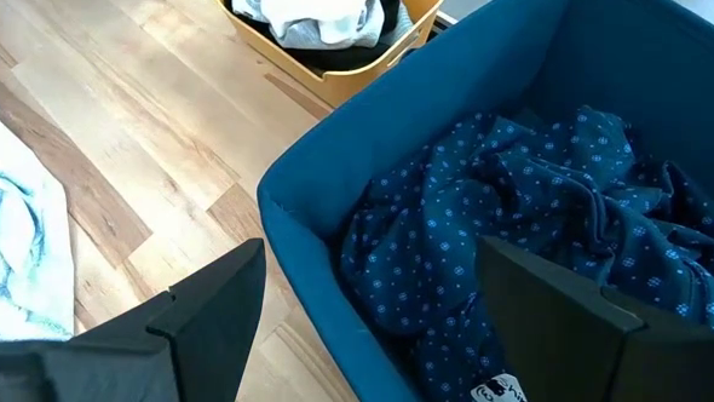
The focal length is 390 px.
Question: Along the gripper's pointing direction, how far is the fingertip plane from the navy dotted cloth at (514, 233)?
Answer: Roughly 11.4 centimetres

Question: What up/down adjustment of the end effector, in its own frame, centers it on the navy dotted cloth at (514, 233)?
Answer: Down 5.3 centimetres

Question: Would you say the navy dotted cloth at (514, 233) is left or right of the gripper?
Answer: Right

